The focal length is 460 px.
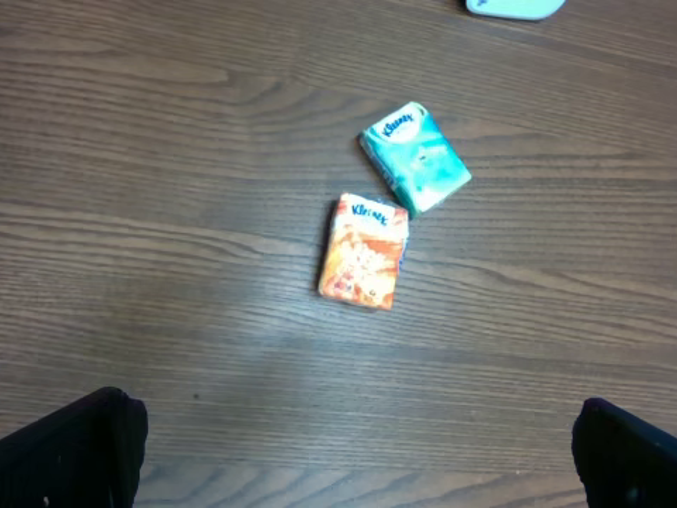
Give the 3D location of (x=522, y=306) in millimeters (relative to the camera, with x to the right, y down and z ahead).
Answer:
(150, 43, 367)

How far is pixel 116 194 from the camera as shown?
1.055ft

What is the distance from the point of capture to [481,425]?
0.35 m

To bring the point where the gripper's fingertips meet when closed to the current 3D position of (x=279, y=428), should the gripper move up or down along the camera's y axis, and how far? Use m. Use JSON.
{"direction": "down", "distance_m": 0.088}

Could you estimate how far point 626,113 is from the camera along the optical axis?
41.1 cm

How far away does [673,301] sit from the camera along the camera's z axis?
1.293 ft

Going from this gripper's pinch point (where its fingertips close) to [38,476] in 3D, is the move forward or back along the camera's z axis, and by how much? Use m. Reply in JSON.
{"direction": "back", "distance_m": 0.024}

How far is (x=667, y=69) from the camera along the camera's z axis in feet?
1.40

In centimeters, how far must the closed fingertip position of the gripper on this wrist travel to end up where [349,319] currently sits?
24.5

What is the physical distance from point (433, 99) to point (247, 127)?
0.15 m

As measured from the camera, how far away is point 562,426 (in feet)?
1.18

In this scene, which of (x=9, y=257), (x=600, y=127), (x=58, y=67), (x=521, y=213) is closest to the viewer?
(x=9, y=257)

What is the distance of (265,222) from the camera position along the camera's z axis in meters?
0.34

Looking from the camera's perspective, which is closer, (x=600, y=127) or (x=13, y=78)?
(x=13, y=78)

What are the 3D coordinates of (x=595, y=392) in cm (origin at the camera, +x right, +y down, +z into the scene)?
(21.4, 11.5, 36.9)

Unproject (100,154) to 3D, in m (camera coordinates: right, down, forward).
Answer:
(-0.165, -0.069, 0.323)

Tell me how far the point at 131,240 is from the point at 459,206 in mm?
246

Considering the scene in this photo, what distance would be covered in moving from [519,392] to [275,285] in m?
0.21

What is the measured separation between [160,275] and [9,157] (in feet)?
0.41

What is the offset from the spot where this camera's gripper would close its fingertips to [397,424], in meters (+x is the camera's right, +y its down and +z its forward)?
(0.041, 0.092, 0.242)

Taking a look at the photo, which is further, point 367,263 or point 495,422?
point 495,422

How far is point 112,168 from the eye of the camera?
1.061ft

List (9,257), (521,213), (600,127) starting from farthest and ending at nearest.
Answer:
(600,127) → (521,213) → (9,257)

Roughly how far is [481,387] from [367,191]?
0.18 m

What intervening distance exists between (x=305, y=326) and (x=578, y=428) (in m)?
0.25

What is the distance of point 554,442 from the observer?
35.8 cm
